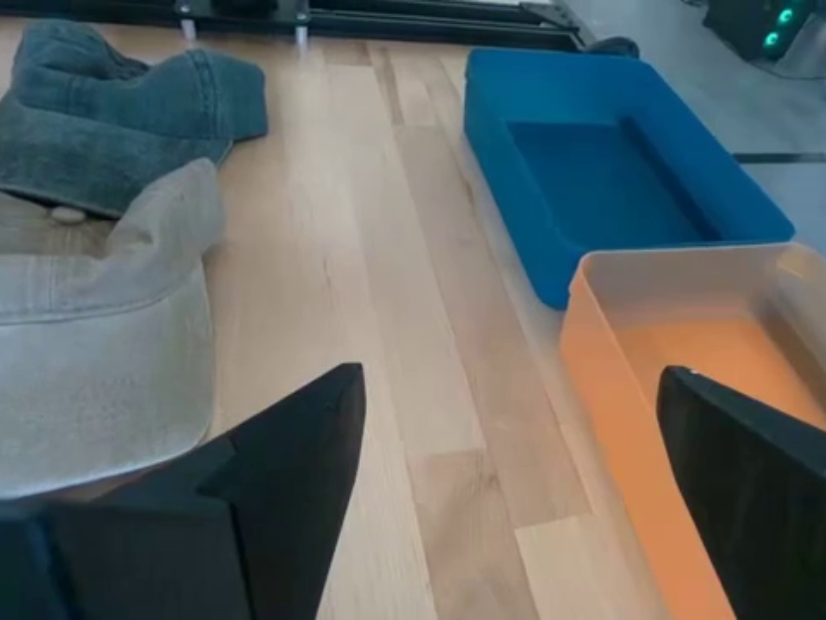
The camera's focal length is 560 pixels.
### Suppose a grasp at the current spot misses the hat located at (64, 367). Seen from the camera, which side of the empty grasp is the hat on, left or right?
left

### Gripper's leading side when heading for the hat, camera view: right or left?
left

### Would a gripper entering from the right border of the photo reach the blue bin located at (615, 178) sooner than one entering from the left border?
yes

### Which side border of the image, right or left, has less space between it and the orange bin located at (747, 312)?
right

